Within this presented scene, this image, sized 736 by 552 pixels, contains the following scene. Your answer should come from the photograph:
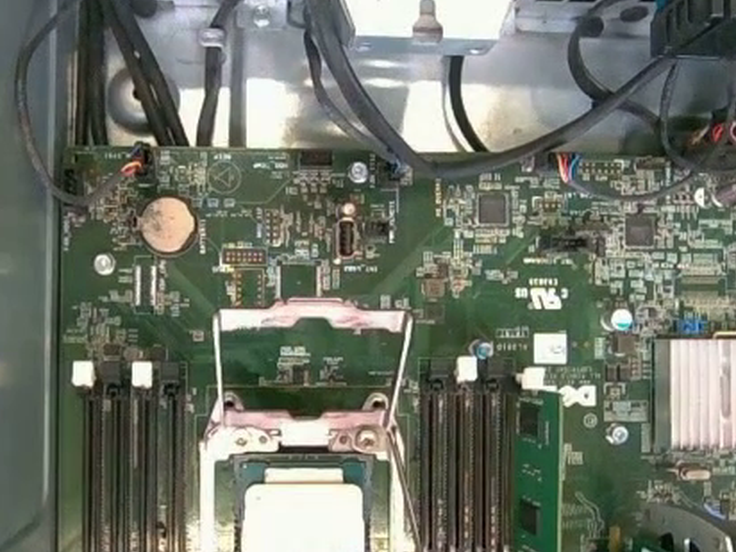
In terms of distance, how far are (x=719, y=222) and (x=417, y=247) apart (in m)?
0.12

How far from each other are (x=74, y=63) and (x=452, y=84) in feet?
0.49

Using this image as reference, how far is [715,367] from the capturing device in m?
0.28

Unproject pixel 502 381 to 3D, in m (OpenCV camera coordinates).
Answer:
(0.049, 0.039, 0.263)

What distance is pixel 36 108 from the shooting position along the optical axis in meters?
0.23

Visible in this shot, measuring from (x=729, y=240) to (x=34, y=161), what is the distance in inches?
10.17

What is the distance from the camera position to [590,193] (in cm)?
27.6

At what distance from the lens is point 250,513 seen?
248mm

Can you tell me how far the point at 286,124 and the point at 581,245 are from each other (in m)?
0.12

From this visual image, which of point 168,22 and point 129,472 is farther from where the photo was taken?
point 168,22

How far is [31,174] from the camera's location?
0.23 m

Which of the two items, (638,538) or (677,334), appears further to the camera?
(677,334)

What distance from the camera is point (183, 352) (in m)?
0.26

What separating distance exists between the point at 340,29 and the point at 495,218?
0.11m

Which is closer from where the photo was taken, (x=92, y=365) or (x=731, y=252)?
(x=92, y=365)

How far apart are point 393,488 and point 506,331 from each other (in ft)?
0.24

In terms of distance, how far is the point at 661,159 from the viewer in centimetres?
29.0

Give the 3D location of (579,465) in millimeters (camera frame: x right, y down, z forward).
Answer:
(80, 73, 275)

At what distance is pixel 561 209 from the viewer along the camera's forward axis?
28.3 cm

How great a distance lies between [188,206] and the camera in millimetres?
258

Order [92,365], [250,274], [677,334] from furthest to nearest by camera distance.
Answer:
[677,334] → [250,274] → [92,365]

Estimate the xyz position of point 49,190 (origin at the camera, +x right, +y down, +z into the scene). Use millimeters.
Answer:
(-106, -28, 227)

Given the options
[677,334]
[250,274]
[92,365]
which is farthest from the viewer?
[677,334]
